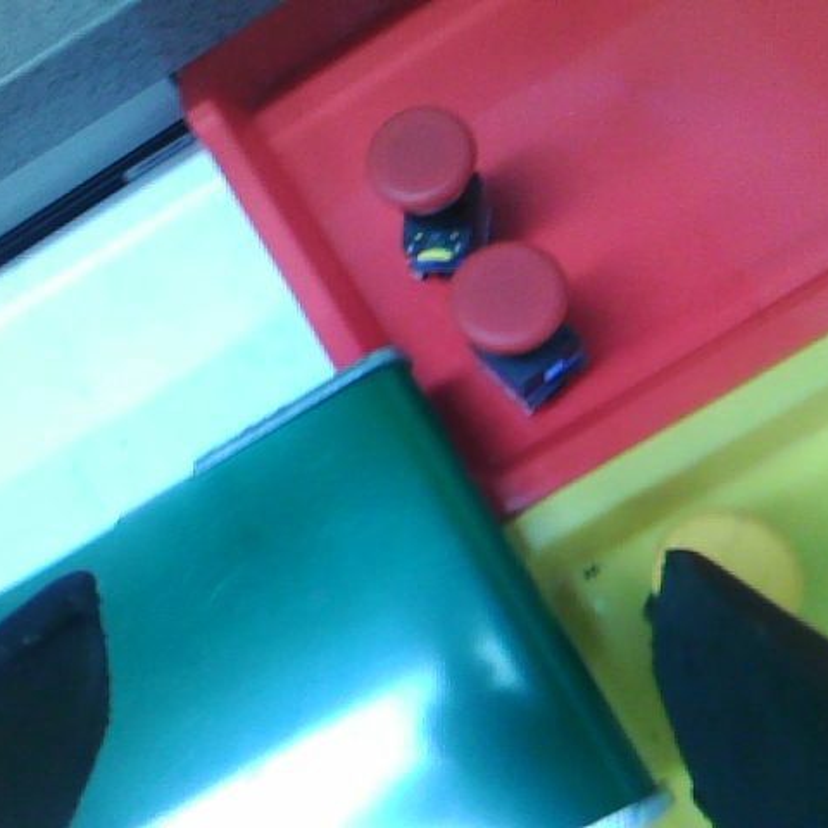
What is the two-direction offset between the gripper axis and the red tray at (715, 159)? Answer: 13 centimeters right and 4 centimeters up
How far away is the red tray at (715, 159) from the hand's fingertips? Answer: 28 centimeters
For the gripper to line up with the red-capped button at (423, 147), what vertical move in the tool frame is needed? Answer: 5 centimeters up
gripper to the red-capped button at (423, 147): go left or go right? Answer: right
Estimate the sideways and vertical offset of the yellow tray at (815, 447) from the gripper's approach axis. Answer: 15 centimeters right and 5 centimeters down
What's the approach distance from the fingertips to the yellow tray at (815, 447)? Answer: 18 centimeters
